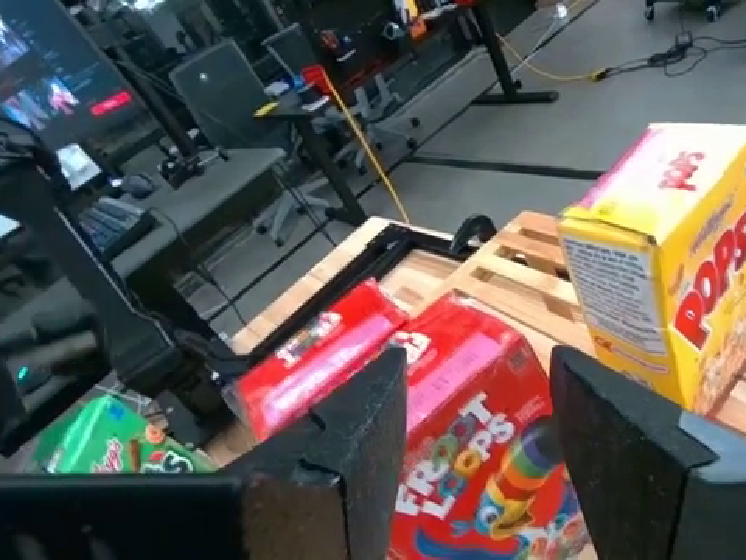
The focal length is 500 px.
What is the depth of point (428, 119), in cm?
383.6
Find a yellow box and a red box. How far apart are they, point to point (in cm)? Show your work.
Yellow box: pixel (661, 232), depth: about 16.2 cm
Red box: pixel (294, 380), depth: about 18.1 cm
Difference in the image plane: about 13.4 cm
Depth difference = 18.1 - 16.2 = 1.9 cm
Straight-line distance = sqrt(difference in the image plane^2 + depth difference^2) = sqrt(13.4^2 + 1.9^2) = 13.5 cm
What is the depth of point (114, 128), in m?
1.033
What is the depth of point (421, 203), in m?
2.855
